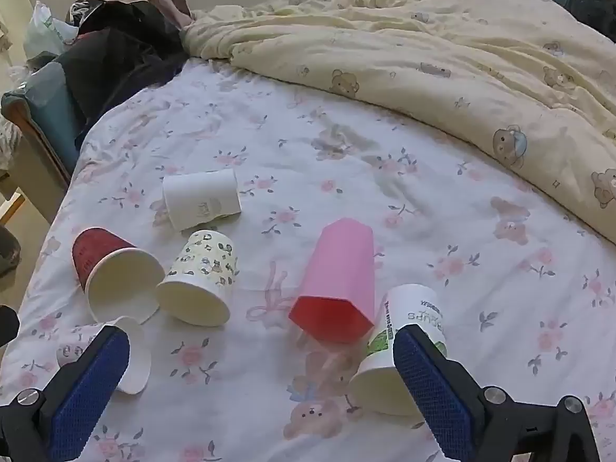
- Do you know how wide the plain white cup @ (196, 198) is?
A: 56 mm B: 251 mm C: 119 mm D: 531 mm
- A
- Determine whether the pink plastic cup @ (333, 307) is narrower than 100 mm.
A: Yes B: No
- A
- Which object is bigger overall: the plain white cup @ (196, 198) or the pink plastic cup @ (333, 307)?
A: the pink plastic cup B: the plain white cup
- A
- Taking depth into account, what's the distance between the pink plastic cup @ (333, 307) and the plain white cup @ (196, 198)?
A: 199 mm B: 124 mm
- A
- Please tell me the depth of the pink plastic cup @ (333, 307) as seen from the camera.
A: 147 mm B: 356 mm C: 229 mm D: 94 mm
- C
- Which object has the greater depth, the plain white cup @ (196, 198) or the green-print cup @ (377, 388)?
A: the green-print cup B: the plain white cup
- B
